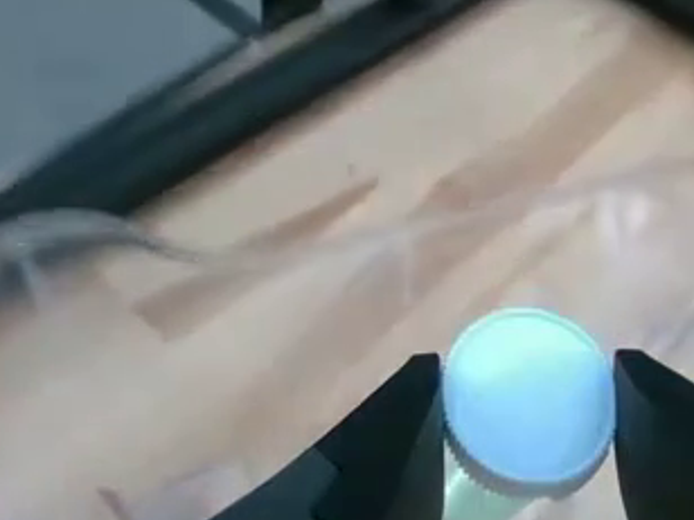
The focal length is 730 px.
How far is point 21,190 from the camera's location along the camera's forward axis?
0.864ft

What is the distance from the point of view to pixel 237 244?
0.893ft

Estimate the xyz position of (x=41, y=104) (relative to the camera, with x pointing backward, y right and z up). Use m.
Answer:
(-1.460, -0.562, 0.291)

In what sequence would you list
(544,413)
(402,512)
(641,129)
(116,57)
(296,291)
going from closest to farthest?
1. (402,512)
2. (544,413)
3. (296,291)
4. (641,129)
5. (116,57)

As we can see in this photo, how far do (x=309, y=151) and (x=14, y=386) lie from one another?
0.134 metres

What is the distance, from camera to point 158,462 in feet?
0.733

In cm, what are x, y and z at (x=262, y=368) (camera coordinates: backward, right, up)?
(-24.2, -2.6, -3.5)

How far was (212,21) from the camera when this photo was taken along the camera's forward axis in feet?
5.374

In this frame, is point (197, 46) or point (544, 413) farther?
point (197, 46)

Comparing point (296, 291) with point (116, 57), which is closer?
point (296, 291)

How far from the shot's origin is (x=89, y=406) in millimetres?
233

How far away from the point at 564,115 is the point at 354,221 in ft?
0.385

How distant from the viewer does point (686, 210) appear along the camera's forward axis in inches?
11.57

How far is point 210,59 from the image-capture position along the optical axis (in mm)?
315

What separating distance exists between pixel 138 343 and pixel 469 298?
11.2 centimetres

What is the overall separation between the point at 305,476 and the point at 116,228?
0.719ft

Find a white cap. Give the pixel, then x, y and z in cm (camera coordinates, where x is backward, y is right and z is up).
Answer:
[523, 399], at (-10.2, 2.5, -2.0)

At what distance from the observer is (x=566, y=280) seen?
0.882ft
